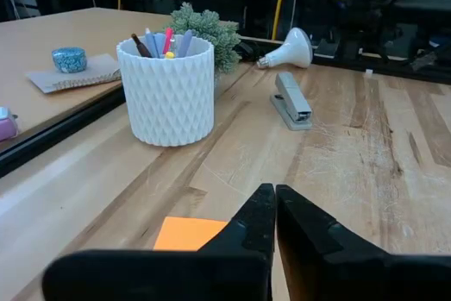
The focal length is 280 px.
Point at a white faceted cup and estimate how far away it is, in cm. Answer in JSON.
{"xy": [167, 84], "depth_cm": 31.8}
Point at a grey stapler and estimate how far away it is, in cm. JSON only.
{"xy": [288, 101], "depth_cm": 44.5}
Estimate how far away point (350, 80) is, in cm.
62.2
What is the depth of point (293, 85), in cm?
45.5
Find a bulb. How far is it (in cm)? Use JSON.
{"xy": [294, 53], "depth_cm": 63.6}
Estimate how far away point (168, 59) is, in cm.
30.3
